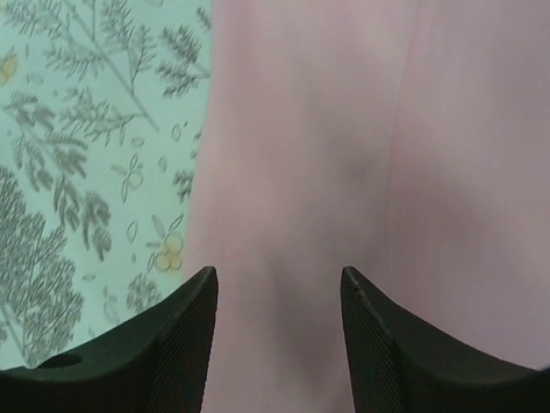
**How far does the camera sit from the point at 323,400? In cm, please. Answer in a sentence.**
The camera is separated from the point at 323,400 by 17.3 centimeters.

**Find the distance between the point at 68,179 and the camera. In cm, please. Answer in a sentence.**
Looking through the camera, the point at 68,179 is about 22.6 centimeters away.

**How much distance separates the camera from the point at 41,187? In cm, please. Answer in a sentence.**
The point at 41,187 lies at roughly 23.1 centimeters from the camera.

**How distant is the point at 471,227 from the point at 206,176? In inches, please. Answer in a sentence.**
The point at 206,176 and the point at 471,227 are 4.3 inches apart.

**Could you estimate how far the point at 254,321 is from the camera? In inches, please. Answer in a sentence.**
Seen from the camera, the point at 254,321 lies at a depth of 7.3 inches.

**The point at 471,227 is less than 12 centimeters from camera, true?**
no

